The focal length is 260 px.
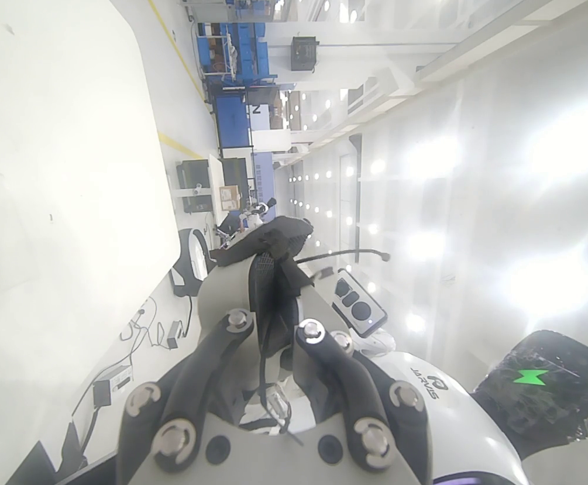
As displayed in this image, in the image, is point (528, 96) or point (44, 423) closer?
point (44, 423)

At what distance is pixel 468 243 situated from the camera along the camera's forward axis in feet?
11.777

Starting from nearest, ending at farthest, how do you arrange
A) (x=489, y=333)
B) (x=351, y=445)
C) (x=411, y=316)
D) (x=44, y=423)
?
1. (x=351, y=445)
2. (x=44, y=423)
3. (x=489, y=333)
4. (x=411, y=316)

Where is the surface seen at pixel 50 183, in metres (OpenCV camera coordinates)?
(-0.280, -0.066, 0.292)

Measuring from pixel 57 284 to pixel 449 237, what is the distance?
173.73 inches

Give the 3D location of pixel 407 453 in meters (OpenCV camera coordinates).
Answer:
(0.029, 0.054, 0.063)

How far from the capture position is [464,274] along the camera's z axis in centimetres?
368.0

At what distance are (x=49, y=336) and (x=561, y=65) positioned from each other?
4.096m

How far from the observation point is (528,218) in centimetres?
283.9

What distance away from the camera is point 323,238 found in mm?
7491

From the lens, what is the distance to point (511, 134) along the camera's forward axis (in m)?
3.050

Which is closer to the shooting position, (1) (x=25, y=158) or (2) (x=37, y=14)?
(1) (x=25, y=158)

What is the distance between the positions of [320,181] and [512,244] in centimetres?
514.5

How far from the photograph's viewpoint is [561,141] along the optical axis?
243.0 cm

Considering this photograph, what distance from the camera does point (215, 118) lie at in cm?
606.3

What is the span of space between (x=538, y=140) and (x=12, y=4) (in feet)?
11.862

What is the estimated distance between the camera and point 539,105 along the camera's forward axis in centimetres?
281.1

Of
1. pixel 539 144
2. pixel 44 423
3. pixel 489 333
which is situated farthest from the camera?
pixel 489 333

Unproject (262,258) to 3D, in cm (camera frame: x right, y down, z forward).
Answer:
(-1.7, 0.9, 13.3)

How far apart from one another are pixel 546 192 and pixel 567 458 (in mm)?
2674

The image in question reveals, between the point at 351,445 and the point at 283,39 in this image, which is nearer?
the point at 351,445

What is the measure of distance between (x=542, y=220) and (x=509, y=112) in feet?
4.178

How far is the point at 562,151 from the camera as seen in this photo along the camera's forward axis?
2413 millimetres
